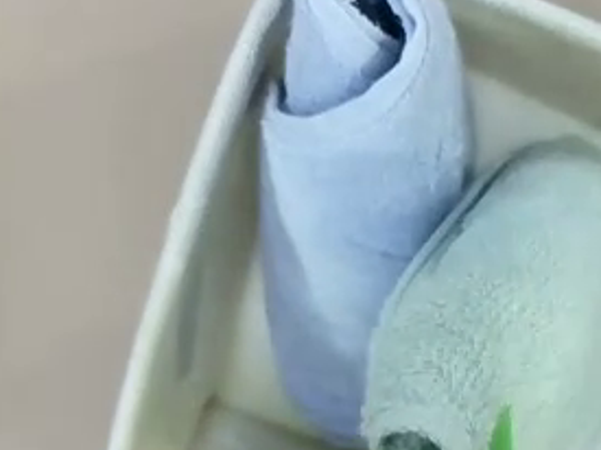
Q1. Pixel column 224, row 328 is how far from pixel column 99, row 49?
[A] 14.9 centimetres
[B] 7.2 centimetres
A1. [A]

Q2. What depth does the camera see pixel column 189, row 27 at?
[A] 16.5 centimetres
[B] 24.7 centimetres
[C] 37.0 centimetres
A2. [C]

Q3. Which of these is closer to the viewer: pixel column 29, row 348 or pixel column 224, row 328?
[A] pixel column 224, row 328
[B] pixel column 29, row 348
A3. [A]

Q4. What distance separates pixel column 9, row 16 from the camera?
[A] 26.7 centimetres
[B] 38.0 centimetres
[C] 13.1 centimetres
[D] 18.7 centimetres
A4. [B]

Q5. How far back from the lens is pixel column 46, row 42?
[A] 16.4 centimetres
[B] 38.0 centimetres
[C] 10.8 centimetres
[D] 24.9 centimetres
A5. [B]

